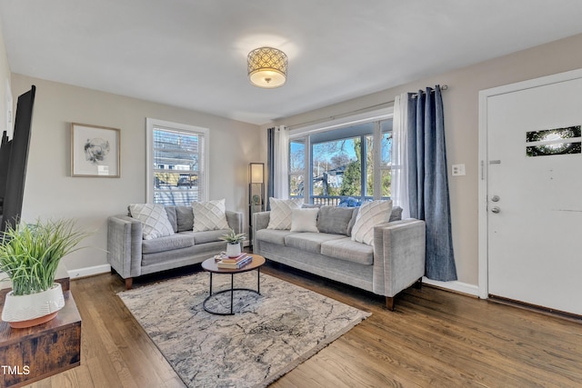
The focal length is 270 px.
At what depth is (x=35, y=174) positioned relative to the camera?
3082mm

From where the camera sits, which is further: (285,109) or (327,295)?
(285,109)

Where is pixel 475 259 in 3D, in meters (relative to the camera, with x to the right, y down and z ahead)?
(1.92, 0.68, 2.81)

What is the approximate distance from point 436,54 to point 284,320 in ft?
9.21

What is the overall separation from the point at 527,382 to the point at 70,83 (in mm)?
4994

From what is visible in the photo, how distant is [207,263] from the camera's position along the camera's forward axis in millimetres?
2594

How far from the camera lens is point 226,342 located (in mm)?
1947

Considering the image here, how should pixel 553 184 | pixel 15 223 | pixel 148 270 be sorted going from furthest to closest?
pixel 148 270
pixel 553 184
pixel 15 223

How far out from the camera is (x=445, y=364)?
1.71 m

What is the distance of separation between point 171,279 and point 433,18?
369 cm

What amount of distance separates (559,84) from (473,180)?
40.8 inches

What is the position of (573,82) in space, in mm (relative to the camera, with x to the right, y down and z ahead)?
(2398, -950, 2293)

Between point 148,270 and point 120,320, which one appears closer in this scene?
point 120,320

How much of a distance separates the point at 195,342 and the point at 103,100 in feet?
10.8

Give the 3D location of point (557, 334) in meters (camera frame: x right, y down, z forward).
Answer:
(2.03, 1.07, 2.05)

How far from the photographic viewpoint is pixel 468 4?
189 cm

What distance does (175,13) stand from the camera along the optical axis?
1962 mm

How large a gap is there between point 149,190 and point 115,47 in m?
2.02

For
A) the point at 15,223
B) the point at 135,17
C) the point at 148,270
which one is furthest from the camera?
the point at 148,270

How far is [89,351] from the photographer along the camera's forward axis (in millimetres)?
1840

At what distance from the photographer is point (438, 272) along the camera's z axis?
9.70 ft

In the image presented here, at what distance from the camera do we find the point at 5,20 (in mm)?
2041

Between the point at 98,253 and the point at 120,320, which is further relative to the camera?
the point at 98,253
